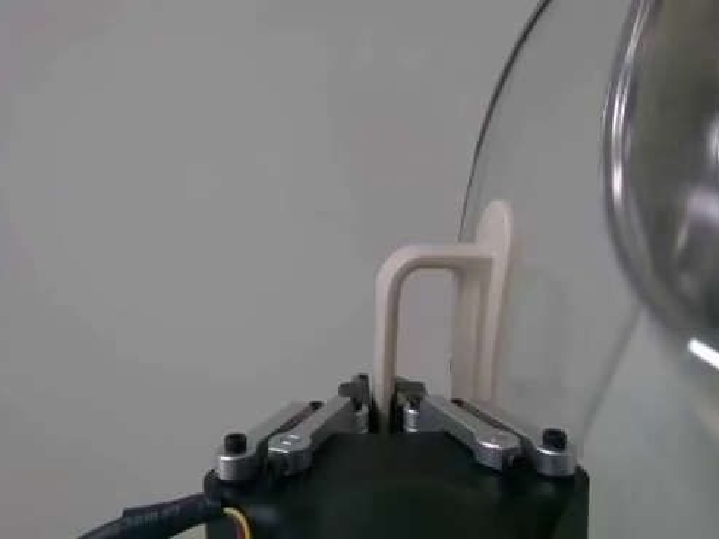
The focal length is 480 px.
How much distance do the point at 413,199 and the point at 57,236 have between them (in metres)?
0.36

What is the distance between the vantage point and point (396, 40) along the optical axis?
467 mm

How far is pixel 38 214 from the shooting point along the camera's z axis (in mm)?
478

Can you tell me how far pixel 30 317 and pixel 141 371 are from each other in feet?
0.42

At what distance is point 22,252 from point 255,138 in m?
0.27

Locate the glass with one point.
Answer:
[568, 277]

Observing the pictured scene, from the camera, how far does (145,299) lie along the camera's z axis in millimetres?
493

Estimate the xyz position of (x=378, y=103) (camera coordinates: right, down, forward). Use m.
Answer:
(0.019, -0.164, 0.478)

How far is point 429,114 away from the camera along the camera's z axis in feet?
1.57

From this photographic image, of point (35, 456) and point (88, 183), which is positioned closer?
point (88, 183)

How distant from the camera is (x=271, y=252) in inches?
19.18

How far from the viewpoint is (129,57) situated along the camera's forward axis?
0.46 meters

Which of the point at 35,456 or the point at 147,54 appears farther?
the point at 35,456

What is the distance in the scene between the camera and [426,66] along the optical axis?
1.551 feet

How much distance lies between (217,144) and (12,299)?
0.27 meters

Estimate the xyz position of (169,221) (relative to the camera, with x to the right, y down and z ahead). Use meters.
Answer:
(-0.192, -0.048, 0.481)

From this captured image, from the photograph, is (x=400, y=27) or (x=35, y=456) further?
(x=35, y=456)

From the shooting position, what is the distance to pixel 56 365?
1.650ft
